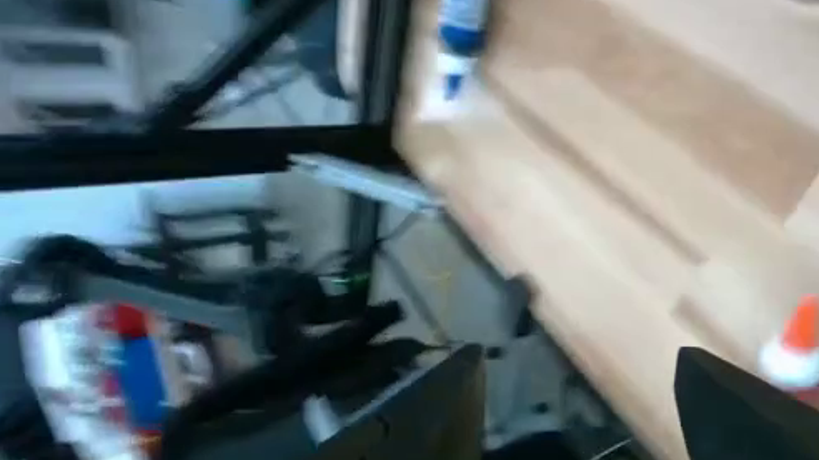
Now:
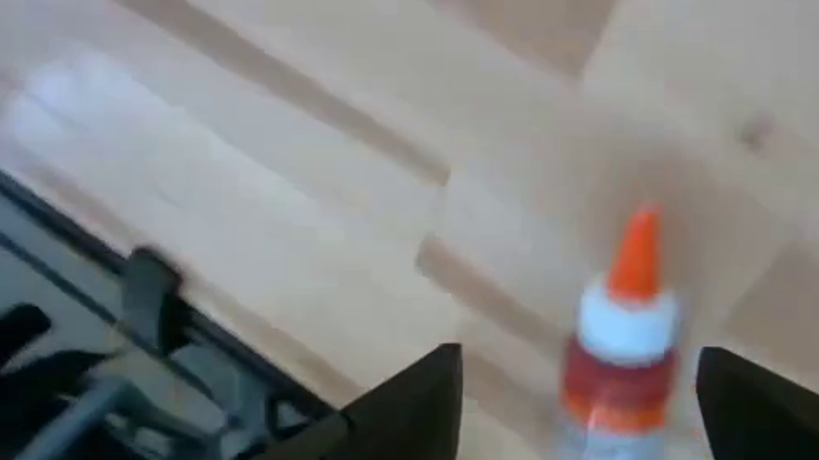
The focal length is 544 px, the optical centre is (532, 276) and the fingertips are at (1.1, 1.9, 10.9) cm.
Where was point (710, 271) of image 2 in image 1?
out of view
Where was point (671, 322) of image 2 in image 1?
out of view
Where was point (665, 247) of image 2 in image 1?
out of view
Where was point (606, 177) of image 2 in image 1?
[795, 278]
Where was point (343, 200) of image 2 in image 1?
[638, 267]
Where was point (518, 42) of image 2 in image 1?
[753, 198]
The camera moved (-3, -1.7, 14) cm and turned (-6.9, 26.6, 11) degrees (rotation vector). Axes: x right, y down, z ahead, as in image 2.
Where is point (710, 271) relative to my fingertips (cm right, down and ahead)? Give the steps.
In image 1: out of view, so can't triangulate
Depth ≈ 16.1 cm
Right of the camera = (x - centre x) * depth / focal length = (710 - 532) * 16.1 / 544 = 5.3 cm
Down from the camera = (y - centre y) * depth / focal length = (271 - 276) * 16.1 / 544 = -0.1 cm
From the fingertips = (right, down, depth) - fingertips = (5.3, -0.1, 16.1) - (1.1, 1.9, 10.9) = (4.2, -2.0, 5.2) cm
Between the fingers? no
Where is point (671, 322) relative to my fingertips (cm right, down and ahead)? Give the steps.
In image 1: out of view, so can't triangulate
Depth ≈ 16.2 cm
Right of the camera = (x - centre x) * depth / focal length = (671 - 532) * 16.2 / 544 = 4.1 cm
Down from the camera = (y - centre y) * depth / focal length = (322 - 276) * 16.2 / 544 = 1.4 cm
From the fingertips = (right, down, depth) - fingertips = (4.1, 1.4, 16.2) - (1.1, 1.9, 10.9) = (3.0, -0.5, 5.3) cm
Between the fingers? no
